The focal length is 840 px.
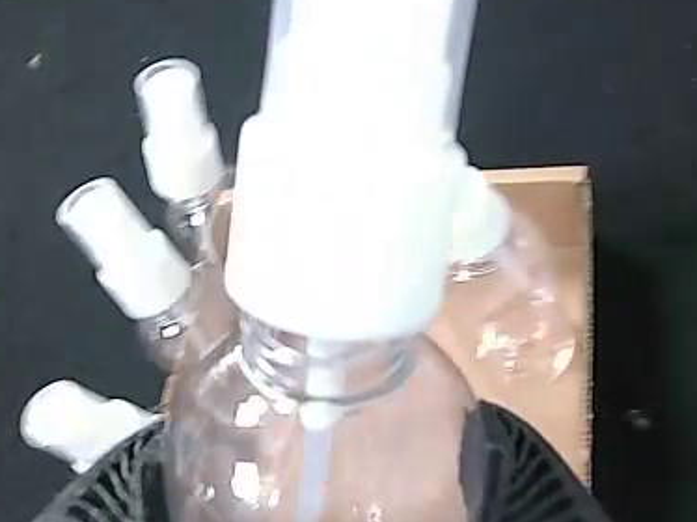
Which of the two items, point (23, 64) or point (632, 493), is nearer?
point (632, 493)

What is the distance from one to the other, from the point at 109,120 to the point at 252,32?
0.302 ft

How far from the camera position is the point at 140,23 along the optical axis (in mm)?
487

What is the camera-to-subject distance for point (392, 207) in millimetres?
97

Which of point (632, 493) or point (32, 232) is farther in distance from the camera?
point (32, 232)

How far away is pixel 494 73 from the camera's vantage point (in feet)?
1.280

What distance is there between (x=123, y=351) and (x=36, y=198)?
0.115 meters

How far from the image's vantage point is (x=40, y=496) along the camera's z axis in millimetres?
389

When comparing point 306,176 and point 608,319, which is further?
point 608,319

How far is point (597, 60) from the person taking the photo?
375 mm

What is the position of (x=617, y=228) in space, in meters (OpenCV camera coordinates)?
(0.108, -0.013, 0.342)

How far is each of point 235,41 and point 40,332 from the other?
182mm

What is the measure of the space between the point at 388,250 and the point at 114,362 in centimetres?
32.9

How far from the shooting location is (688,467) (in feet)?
0.981

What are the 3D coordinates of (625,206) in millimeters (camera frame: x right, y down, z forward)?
(112, -22, 344)

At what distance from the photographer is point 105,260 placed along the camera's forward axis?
262 mm

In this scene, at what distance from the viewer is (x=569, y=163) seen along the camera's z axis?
36.0 cm

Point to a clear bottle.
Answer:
[328, 472]
